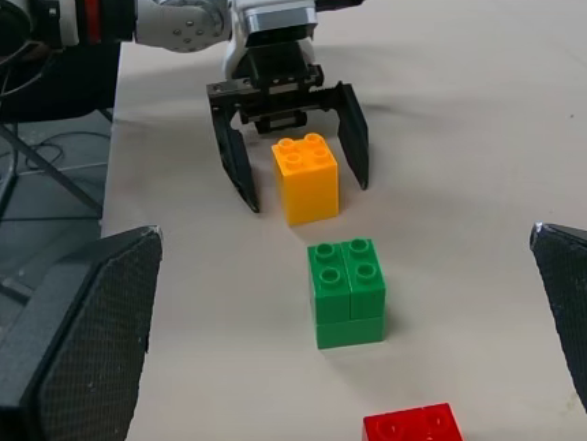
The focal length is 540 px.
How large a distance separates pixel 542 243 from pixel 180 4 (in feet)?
1.021

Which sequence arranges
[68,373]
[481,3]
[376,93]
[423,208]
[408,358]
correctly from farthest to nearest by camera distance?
[481,3] → [376,93] → [423,208] → [408,358] → [68,373]

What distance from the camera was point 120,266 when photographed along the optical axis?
77mm

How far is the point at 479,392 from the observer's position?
225 millimetres

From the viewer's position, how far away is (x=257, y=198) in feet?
1.081

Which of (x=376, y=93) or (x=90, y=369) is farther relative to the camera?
(x=376, y=93)

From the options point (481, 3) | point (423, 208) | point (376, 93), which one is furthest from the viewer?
point (481, 3)

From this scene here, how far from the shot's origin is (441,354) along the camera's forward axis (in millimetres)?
240

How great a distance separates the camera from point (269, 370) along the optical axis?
0.241 metres

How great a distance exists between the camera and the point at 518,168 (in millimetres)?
330

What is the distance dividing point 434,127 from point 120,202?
215mm

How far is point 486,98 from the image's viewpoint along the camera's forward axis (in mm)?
395

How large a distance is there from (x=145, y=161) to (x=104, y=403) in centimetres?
31.1

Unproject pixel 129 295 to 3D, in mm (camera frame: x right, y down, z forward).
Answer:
(-24, 11, 80)

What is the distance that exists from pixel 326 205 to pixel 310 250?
6.8 cm

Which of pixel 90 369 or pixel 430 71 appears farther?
pixel 430 71

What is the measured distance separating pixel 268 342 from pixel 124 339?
0.178 m

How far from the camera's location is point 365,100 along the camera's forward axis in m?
0.405

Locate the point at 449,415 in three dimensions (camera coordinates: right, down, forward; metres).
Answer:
(0.051, 0.064, 0.180)

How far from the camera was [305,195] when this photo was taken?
297mm

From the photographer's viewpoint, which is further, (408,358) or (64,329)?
(408,358)

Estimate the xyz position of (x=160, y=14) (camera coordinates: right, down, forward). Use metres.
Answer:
(-0.088, -0.137, 0.349)

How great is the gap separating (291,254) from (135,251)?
0.211 m
